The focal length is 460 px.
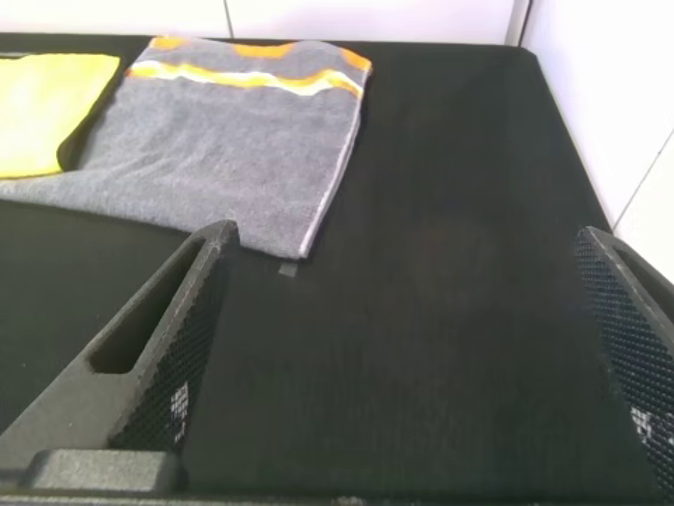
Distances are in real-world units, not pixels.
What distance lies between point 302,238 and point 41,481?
34.4cm

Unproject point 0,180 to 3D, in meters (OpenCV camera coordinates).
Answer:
(-0.328, -0.071, 0.465)

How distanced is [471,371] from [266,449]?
148 millimetres

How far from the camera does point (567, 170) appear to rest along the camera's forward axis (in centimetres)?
45.7

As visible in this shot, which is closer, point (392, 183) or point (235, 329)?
point (235, 329)

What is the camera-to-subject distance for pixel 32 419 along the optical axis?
0.235ft

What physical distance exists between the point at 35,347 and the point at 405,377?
27.2 cm

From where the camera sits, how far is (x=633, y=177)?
1.284 feet

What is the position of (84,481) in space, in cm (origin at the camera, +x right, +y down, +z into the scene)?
(-3.4, 3.1, 6.2)

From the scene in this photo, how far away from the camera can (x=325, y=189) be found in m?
0.446

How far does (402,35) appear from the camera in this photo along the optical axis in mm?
672

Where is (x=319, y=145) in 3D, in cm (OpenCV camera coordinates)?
(-1.8, -11.4, 48.9)

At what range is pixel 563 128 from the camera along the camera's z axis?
0.508 m

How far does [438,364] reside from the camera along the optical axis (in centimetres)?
32.1

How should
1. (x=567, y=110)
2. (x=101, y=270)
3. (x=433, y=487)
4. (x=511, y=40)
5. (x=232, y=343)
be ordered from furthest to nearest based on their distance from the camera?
(x=511, y=40), (x=567, y=110), (x=101, y=270), (x=232, y=343), (x=433, y=487)

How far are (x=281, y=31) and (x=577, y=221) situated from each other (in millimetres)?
504

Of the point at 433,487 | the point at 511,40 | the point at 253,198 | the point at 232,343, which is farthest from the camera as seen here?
the point at 511,40

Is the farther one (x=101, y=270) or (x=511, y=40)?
(x=511, y=40)

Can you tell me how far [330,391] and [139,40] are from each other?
608 millimetres

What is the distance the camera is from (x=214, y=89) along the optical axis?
1.862ft

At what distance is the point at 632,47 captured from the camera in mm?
394

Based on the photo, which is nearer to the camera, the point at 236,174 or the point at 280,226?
the point at 280,226

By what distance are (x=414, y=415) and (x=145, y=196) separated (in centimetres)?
32.1
